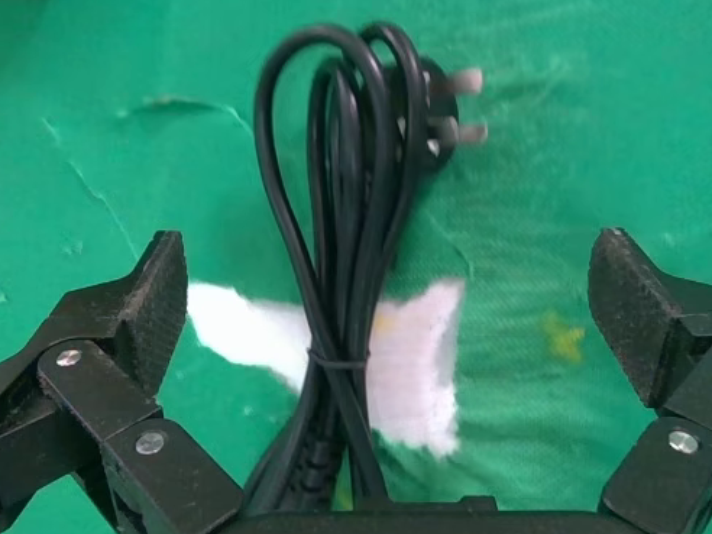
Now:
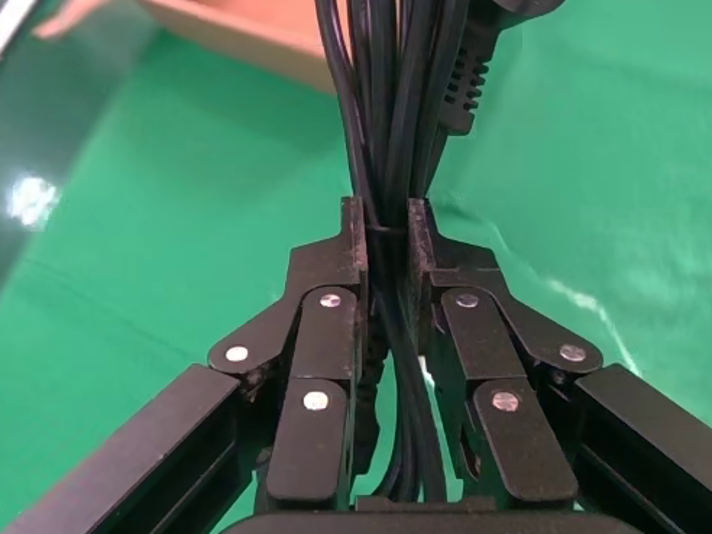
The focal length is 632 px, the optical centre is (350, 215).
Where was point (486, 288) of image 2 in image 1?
on the gripper
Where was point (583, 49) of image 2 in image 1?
out of view
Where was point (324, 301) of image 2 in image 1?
on the gripper
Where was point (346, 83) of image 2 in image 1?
moved
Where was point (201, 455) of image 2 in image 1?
on the gripper
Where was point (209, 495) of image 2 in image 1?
on the gripper
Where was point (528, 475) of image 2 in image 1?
on the gripper
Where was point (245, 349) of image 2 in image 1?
on the gripper
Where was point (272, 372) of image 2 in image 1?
on the gripper
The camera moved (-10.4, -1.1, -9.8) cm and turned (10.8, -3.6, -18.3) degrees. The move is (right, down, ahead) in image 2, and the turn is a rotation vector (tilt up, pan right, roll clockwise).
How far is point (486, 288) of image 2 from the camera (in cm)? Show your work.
Same point in image 1: it moves with the camera, so can't triangulate
Depth ~ 12.9 cm
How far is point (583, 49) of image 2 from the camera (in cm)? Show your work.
Same point in image 1: out of view, so can't triangulate
Depth ~ 36.7 cm
